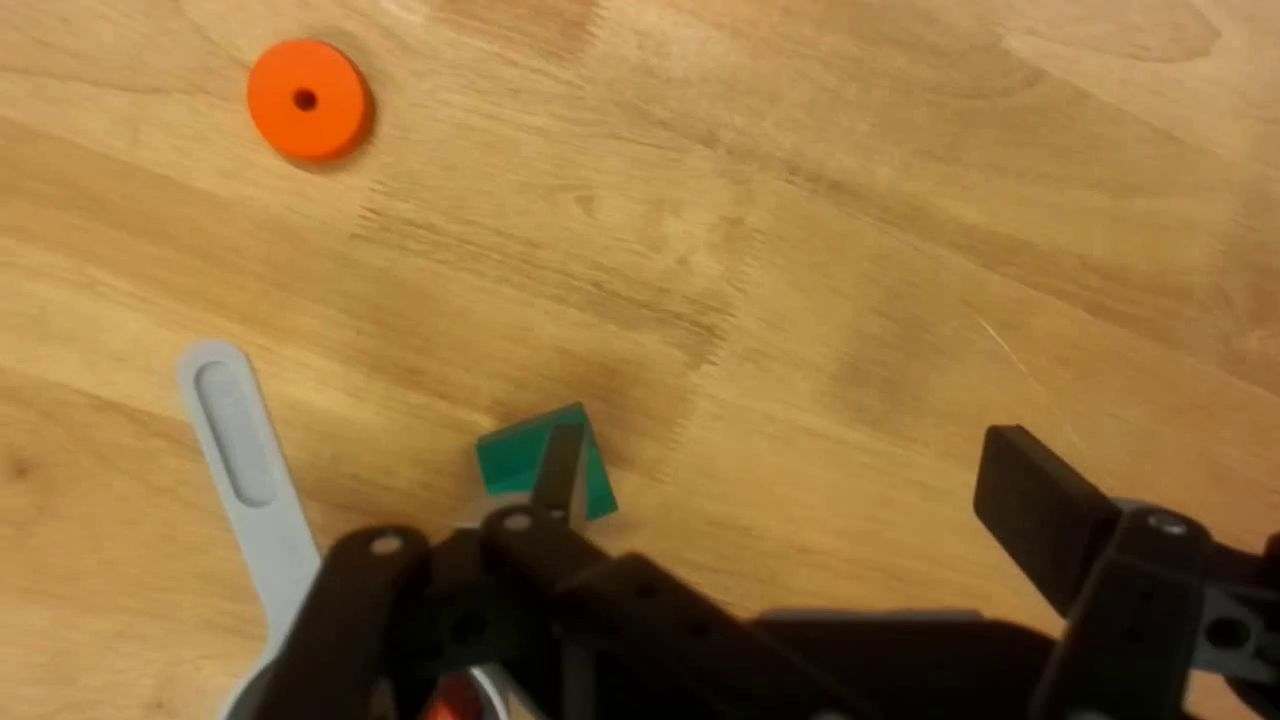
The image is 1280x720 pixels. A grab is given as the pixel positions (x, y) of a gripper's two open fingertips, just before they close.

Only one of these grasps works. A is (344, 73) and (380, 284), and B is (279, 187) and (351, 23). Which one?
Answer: B

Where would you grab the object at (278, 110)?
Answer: [[263, 178], [369, 34]]

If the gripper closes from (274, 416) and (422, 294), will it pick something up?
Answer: No

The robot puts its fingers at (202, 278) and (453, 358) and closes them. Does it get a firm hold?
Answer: No

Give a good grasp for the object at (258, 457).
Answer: [[158, 418], [408, 490]]

